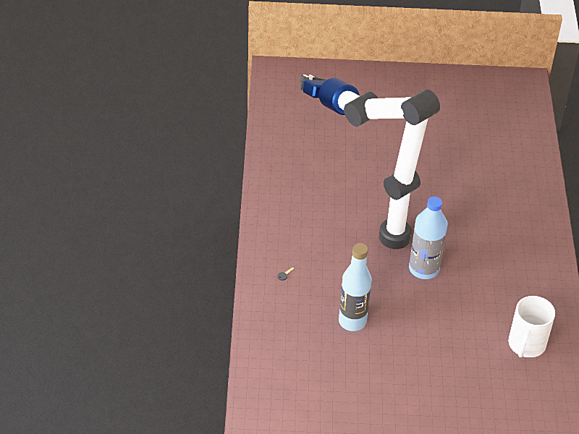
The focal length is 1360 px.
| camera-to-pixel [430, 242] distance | 290 centimeters |
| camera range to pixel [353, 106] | 281 centimeters |
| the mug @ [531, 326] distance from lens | 278 centimeters |
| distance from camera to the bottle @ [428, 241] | 290 centimeters |
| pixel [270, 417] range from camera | 273 centimeters |
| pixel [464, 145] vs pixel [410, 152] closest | pixel [410, 152] |
